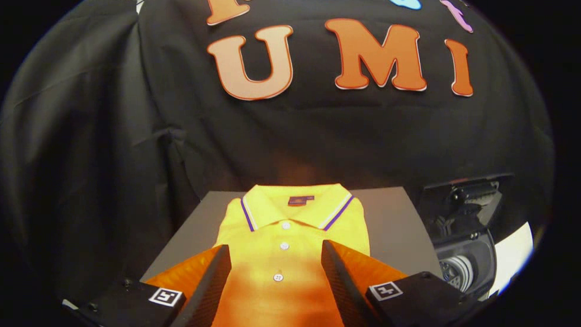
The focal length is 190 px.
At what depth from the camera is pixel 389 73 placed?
547 millimetres

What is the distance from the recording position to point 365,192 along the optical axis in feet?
1.22

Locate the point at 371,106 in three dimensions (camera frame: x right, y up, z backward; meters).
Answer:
(0.299, 0.237, -0.622)

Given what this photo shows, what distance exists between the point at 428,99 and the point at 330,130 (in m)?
0.46

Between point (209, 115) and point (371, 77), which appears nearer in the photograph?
point (371, 77)

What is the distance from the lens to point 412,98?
58.3 centimetres

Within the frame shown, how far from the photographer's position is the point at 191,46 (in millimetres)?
522

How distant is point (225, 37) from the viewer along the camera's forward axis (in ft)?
1.68

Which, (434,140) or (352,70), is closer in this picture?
(352,70)

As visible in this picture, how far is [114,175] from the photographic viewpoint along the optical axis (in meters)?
0.45

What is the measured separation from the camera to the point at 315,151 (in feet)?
2.40

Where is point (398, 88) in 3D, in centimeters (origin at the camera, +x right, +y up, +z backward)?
(41.1, 31.7, -57.3)

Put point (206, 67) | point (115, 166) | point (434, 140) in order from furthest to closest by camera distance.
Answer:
point (434, 140) → point (206, 67) → point (115, 166)

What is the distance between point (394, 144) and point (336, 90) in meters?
0.34

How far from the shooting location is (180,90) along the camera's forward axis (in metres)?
0.61

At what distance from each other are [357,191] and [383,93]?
46.2 cm

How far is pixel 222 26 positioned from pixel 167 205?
33.13 inches
